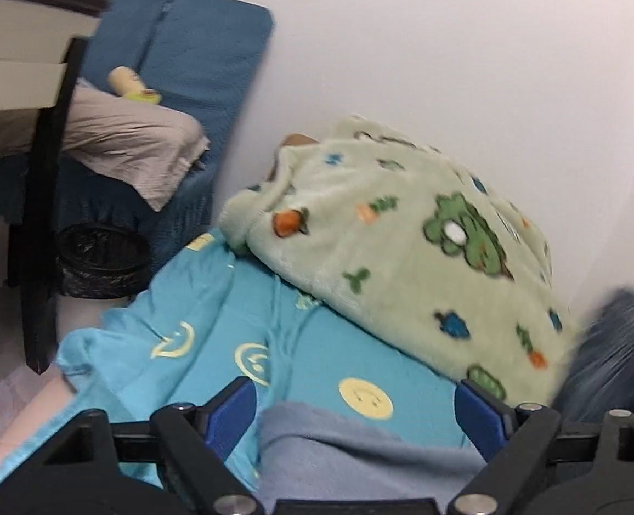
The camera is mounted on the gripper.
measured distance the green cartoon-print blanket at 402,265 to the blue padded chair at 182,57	0.878 metres
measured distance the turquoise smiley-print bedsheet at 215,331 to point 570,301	1.217 metres
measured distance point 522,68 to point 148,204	1.059 metres
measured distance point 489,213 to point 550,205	0.520 metres
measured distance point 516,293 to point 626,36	1.042 metres
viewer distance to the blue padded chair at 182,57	1.016 metres
